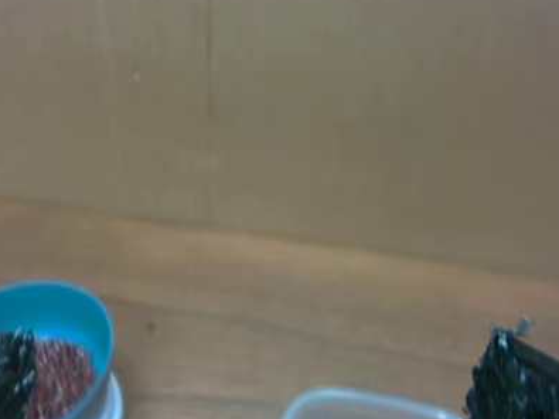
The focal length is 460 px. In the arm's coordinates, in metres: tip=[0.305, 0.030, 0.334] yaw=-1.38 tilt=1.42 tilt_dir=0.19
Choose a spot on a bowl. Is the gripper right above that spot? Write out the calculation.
Bowl: pixel (336, 409)
Spot straight below the gripper: below the picture
Offset right in the picture: about 0.070 m
Offset up in the picture: about 0.157 m
Picture right, in the arm's axes = (cos(yaw), sin(yaw)) = (cos(-1.38), sin(-1.38)) = (0.190, -0.982)
Picture up, in the arm's axes = (-sin(yaw), cos(yaw)) = (0.982, 0.190)
Move = offset right * picture right + offset up * picture up = 0.070 * (0.190, -0.982) + 0.157 * (0.982, 0.190) = (0.167, -0.039) m
Target = tip + move = (0.305, 0.030) + (0.167, -0.039) = (0.472, -0.009) m
Length of the move = sqrt(0.167^2 + (-0.039)^2) = 0.171 m
Lined up (within 0.02 m)? 0.171 >= 0.02, so no
